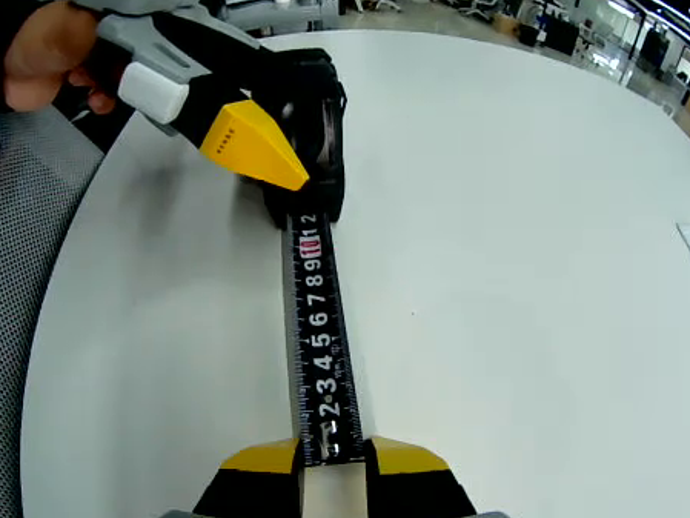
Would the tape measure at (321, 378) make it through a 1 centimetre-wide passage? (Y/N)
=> N.
